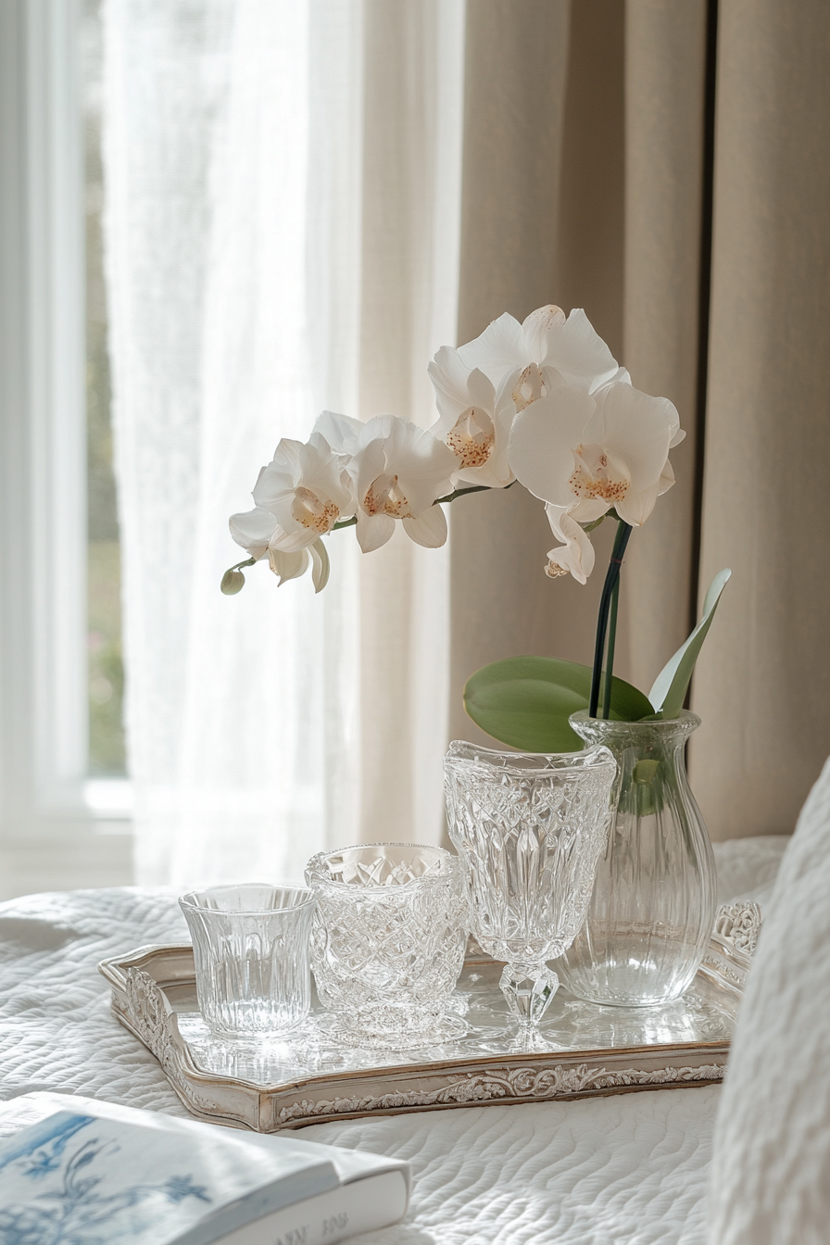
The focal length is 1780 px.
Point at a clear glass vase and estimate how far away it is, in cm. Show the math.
Location: (646, 872)
Opposite edges: (636, 1006), (656, 723)
Size in pixels = sqrt((656 - 636)^2 + (1006 - 723)^2) = 284 px
Physical size: about 19.0 cm
Depth = focal length * physical size / size in pixels = 1780 * 19.0 / 284 = 119.1 cm
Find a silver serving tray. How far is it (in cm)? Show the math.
Location: (437, 1068)
Opposite edges: (153, 1053), (731, 1028)
Size in pixels = sqrt((731 - 153)^2 + (1053 - 1028)^2) = 579 px
Physical size: about 35.9 cm
Depth = focal length * physical size / size in pixels = 1780 * 35.9 / 579 = 110.4 cm
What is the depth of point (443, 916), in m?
1.135
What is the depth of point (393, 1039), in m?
1.124
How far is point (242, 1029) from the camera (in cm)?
114.0
